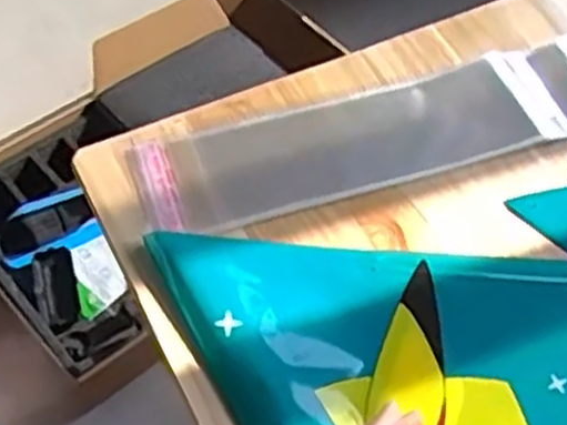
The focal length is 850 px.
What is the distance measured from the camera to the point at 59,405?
3.598 ft

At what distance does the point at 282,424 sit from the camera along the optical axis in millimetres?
525

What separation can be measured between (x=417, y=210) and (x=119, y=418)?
1.960ft

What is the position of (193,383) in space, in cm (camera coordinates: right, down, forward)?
(-5.7, 10.9, 54.7)

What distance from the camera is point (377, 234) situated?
61.1 cm

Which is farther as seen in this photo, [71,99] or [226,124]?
[71,99]

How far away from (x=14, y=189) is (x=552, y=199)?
2.651 feet

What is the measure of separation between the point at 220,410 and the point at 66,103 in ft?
2.744

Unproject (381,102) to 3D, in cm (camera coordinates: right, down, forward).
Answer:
(7.8, -8.8, 68.1)

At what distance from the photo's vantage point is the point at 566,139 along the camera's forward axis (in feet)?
2.161

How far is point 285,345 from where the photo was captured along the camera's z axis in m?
0.546

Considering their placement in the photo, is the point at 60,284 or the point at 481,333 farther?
the point at 60,284

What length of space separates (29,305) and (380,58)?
630mm

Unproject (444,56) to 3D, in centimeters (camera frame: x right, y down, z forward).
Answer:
(13.9, -13.5, 73.1)

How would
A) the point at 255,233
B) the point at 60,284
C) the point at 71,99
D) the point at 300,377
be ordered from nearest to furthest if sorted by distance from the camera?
1. the point at 300,377
2. the point at 255,233
3. the point at 60,284
4. the point at 71,99

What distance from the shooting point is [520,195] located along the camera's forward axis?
0.635 meters

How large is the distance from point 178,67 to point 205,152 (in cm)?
69.1

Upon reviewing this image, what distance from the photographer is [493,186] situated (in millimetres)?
637

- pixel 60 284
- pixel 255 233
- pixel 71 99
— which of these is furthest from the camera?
pixel 71 99

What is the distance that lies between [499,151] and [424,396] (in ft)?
0.704

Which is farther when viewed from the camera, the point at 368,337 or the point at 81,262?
the point at 81,262

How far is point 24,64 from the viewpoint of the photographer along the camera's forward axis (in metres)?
1.375

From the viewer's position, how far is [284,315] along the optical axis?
0.555m
